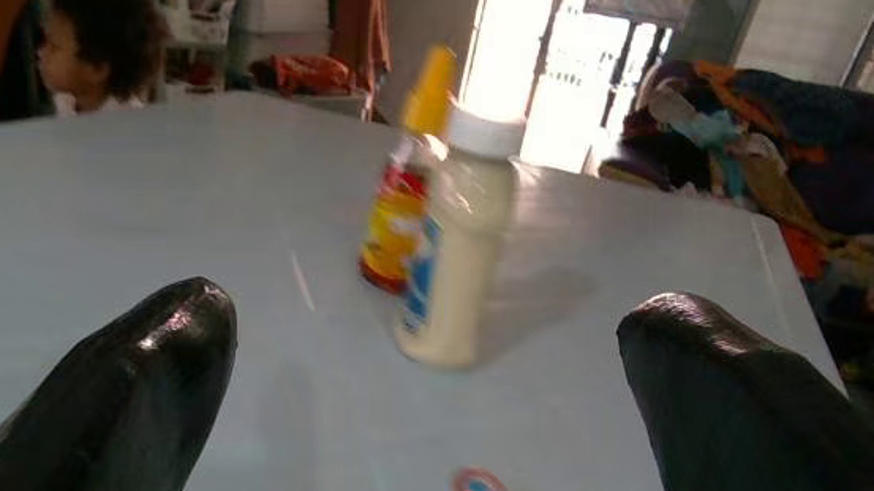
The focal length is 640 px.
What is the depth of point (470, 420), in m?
0.338
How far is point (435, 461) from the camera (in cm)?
30.6
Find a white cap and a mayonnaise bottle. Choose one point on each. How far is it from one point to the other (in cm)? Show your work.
White cap: pixel (489, 138), depth ≈ 32.6 cm
Mayonnaise bottle: pixel (471, 199), depth ≈ 33.6 cm
Offset in the image plane ≈ 3.1 cm
Depth offset = 33.6 − 32.6 = 1.0 cm
Straight-line distance = √(offset in the image plane² + depth offset²) = √(3.1² + 1.0²) = 3.3 cm
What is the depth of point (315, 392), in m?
0.343
